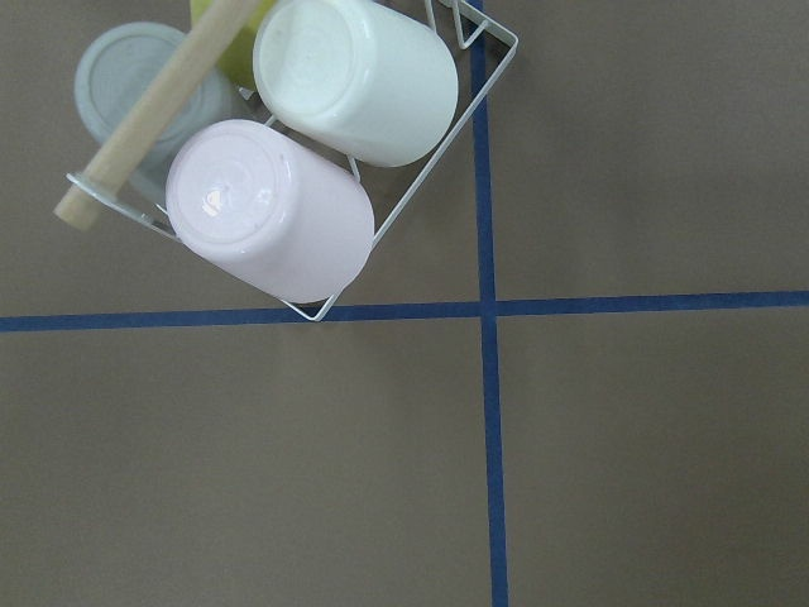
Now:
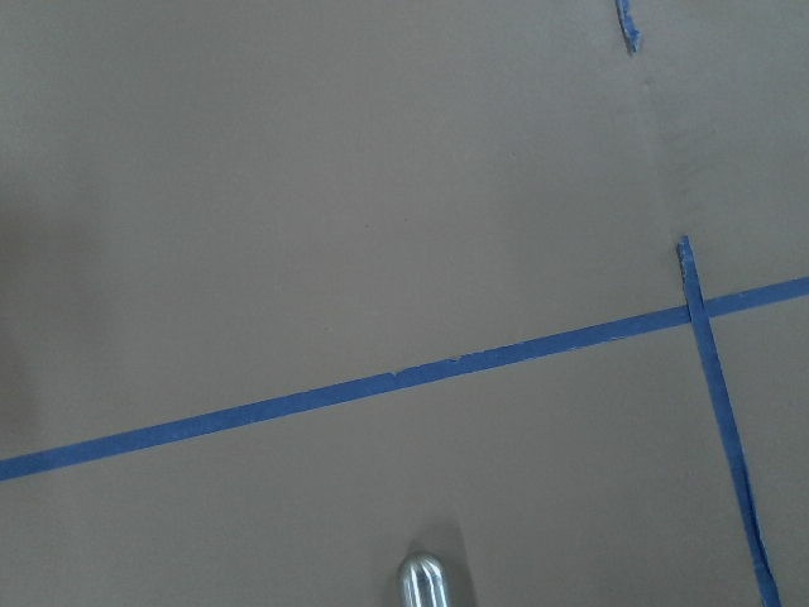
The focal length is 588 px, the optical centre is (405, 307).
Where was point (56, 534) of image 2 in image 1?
[578, 362]
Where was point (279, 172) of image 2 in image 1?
[788, 115]
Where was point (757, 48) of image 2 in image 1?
out of view
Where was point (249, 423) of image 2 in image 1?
[740, 307]
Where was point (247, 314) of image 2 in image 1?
[748, 222]
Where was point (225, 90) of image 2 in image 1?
[751, 44]
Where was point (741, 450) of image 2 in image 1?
out of view
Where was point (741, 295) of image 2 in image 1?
out of view
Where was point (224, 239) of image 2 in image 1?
[737, 161]
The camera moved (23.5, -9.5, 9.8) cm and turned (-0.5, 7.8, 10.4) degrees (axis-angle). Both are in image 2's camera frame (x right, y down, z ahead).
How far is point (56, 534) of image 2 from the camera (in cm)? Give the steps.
Same point in image 1: (578, 362)
Lens distortion: small
Corrected for the turn = (578, 362) rotated by (0.5, -7.8, -10.4) degrees = (501, 331)
Parallax in x = 501 - 56 = 445 px
Pixels from centre = 501 - 405 = 96 px
Depth = (focal length * move right - pixels from centre * move ahead) / parallax = (588 * 23.5 - 96 * 9.8) / 445 = (13818 - 940.8) / 445 = 12877.2 / 445 = 28.9 cm
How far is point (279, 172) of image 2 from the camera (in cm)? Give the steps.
Same point in image 1: (788, 115)
Lens distortion: small
Corrected for the turn = (788, 115) rotated by (0.5, -7.8, -10.4) degrees = (647, 68)
Parallax in x = 647 - 279 = 368 px
Pixels from centre = 647 - 405 = 242 px
Depth = (focal length * move right - pixels from centre * move ahead) / parallax = (588 * 23.5 - 242 * 9.8) / 368 = (13818 - 2371.6) / 368 = 11446.4 / 368 = 31.1 cm
